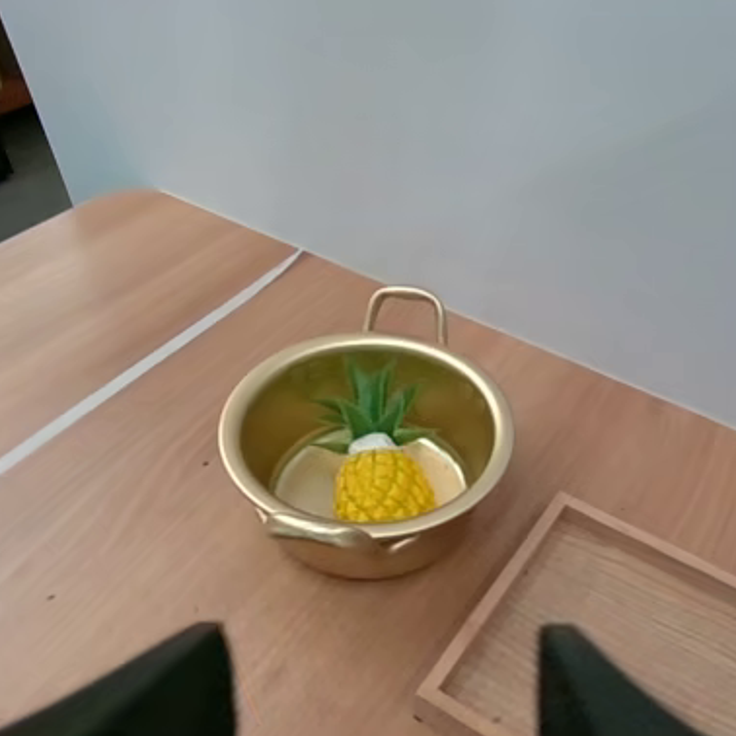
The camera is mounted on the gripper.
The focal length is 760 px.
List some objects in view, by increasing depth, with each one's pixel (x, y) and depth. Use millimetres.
1. yellow toy pineapple: [378, 481], 419 mm
2. gold metal pot: [267, 425], 464 mm

